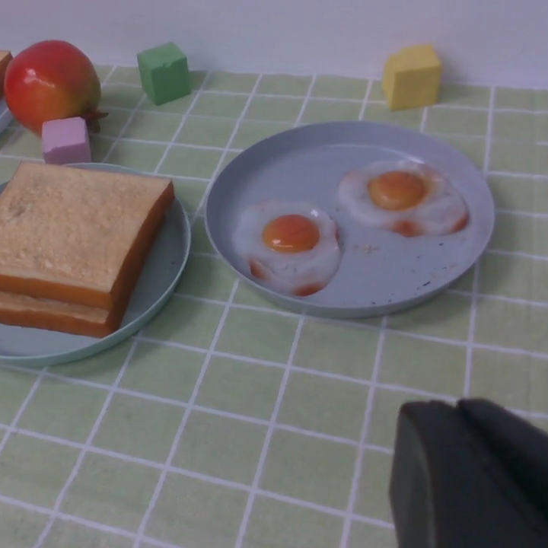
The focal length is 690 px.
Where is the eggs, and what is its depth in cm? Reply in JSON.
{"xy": [290, 240], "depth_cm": 45.8}
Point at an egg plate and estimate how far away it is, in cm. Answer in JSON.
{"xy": [469, 244], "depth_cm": 44.4}
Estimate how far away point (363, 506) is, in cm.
34.2
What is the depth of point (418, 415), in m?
0.10
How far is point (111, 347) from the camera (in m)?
0.43
